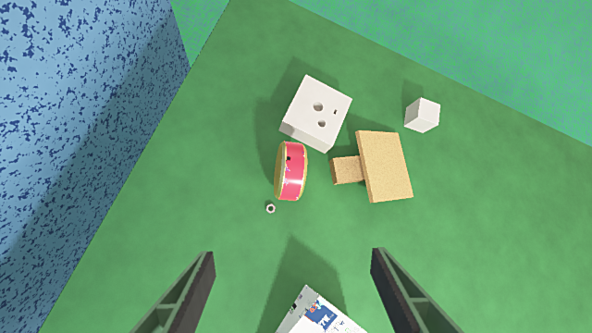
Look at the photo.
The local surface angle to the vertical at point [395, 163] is 73 deg.
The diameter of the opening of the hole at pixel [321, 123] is 1.3 cm.
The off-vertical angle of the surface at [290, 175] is 69 deg.
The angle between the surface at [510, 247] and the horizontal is 0 deg.
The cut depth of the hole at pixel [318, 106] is 1.4 cm.
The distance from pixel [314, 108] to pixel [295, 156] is 12.6 cm.
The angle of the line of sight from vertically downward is 18 deg.
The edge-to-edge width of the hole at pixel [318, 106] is 1.7 cm.
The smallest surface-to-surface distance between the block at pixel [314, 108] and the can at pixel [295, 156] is 2.4 cm.
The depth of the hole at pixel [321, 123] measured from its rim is 1.3 cm.
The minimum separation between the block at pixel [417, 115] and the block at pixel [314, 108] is 12.5 cm.
